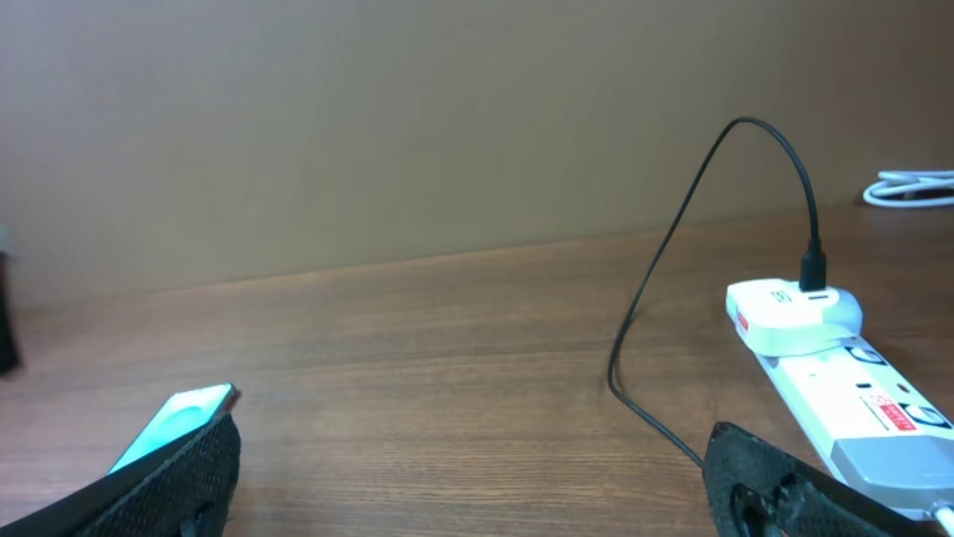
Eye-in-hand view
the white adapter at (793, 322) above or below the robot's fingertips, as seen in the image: above
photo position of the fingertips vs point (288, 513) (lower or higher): higher
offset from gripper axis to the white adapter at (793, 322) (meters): right: 0.206 / down: 0.090
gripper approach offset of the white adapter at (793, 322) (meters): 0.196
